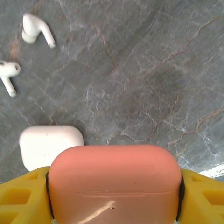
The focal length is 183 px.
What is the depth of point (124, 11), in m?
0.143
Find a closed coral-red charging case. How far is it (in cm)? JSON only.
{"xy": [114, 179], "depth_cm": 7.2}
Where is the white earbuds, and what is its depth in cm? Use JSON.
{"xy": [5, 71], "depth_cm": 16.4}
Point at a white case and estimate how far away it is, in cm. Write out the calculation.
Location: (51, 144)
Edge pixels: (20, 151), (82, 134)
Size in pixels = √((82 − 20)² + (151 − 134)²) = 64 px
Real size ≈ 5.8 cm
Depth = focal length × real size / size in pixels = 183 × 5.8 / 64 = 16.6 cm
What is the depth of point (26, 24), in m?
0.150
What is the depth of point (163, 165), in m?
0.075
